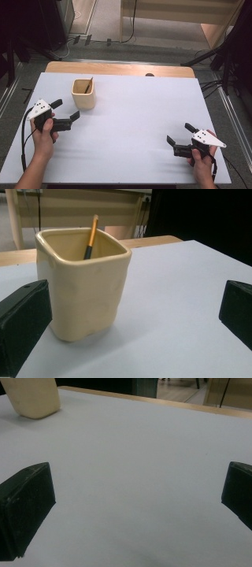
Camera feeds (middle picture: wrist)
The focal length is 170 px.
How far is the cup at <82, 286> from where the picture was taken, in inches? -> It's 6.1 inches away.
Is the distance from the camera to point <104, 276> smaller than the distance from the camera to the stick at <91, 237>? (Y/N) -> Y.
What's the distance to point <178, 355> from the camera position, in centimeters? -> That's 22.4 centimeters.
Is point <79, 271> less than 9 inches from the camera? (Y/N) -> Y.
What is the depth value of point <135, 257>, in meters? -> That's 0.442 meters.
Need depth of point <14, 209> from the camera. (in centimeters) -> Estimated at 130.0 centimeters.
